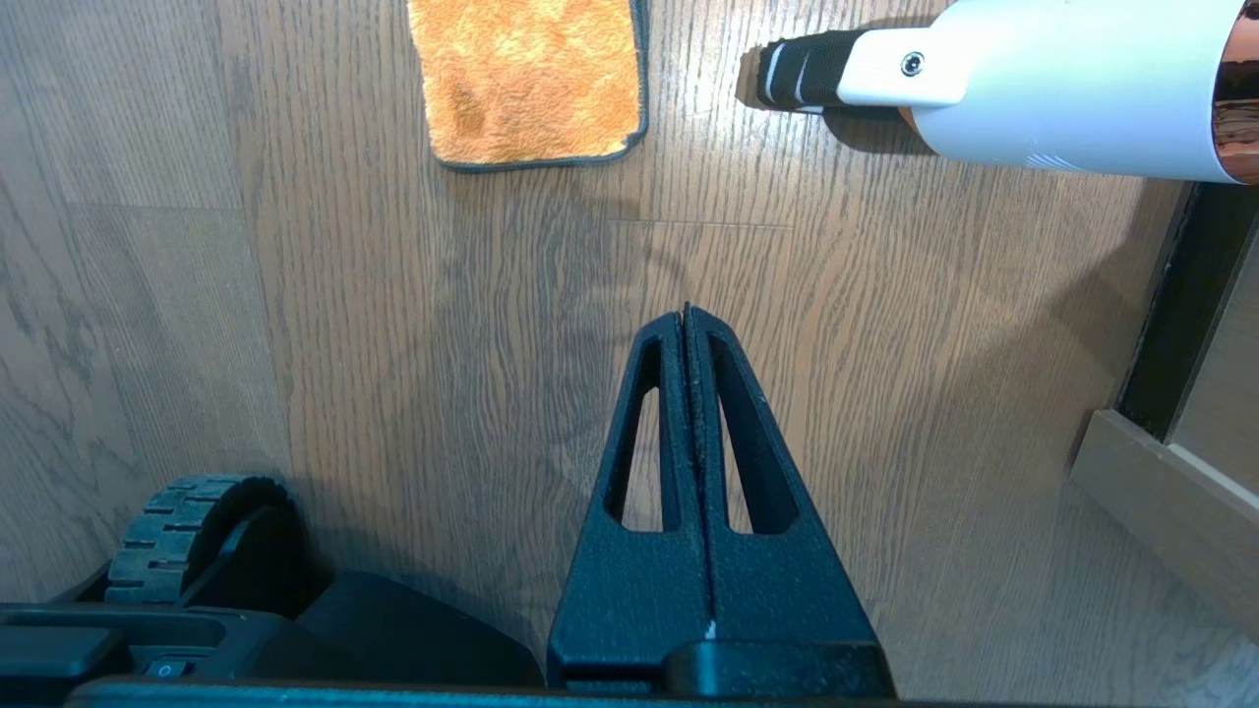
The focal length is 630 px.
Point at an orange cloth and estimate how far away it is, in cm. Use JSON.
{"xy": [526, 60], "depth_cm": 38.9}
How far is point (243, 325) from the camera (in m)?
0.467
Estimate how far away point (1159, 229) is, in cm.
42.1
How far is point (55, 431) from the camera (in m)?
0.507
